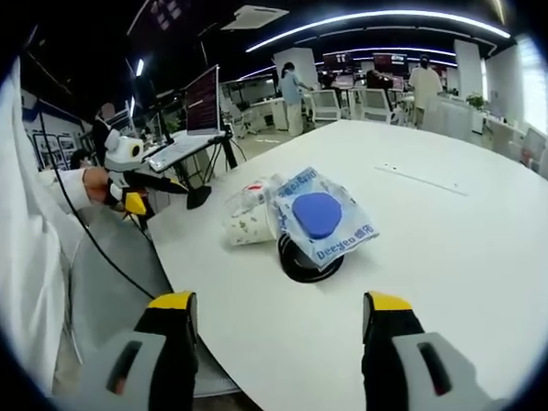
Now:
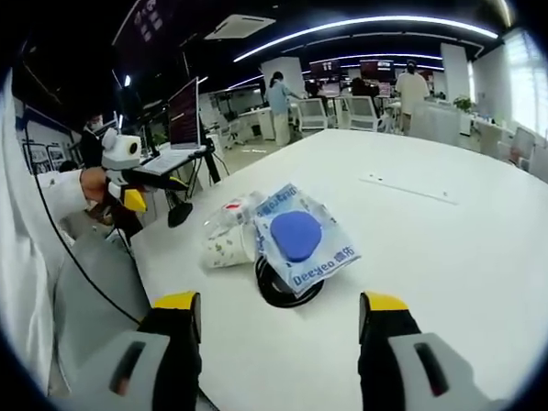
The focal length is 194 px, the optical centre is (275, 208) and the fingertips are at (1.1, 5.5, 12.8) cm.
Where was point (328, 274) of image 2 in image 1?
[349, 249]
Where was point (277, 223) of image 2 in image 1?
[299, 203]
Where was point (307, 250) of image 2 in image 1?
[328, 228]
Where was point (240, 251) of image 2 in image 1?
[264, 228]
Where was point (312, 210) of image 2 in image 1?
[332, 191]
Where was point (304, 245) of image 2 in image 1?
[325, 223]
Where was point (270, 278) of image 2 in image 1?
[292, 254]
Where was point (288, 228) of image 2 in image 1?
[309, 208]
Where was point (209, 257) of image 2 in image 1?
[233, 234]
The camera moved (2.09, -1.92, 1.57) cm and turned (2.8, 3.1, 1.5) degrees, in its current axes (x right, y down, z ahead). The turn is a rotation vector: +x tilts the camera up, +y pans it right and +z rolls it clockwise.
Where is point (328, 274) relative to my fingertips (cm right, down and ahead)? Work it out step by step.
In image 1: (349, 249)
Lens distortion: too large to triangulate
Depth ≈ 22.7 cm
Right of the camera ≈ 6.7 cm
Down from the camera ≈ 8.4 cm
From the fingertips = (right, down, depth) − fingertips = (6.7, 8.4, 22.7) − (1.1, 5.5, 12.8) = (5.6, 2.9, 9.9) cm
Between the fingers? no
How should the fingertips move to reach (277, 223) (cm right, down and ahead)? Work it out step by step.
In image 1: (299, 203)
Lens distortion: small
Without the rotation = (299, 203) rotated by (-2.8, -3.1, -1.5) degrees = (288, 212)
Parallax in x = 288 − 277 = 11 px
Pixels from centre = 288 − 275 = 13 px
Depth = (focal length × move right − pixels from centre × move ahead) ÷ parallax = (194 × 2.09 − 13 × 1.57) ÷ 11 = (405.46 − 20.41) ÷ 11 = 385.05 ÷ 11 = 35.0 cm
Right of the camera ≈ 0.5 cm
Down from the camera ≈ 2.8 cm
From the fingertips = (right, down, depth) − fingertips = (0.5, 2.8, 35.0) − (1.1, 5.5, 12.8) = (-0.6, -2.7, 22.2) cm
Between the fingers? no
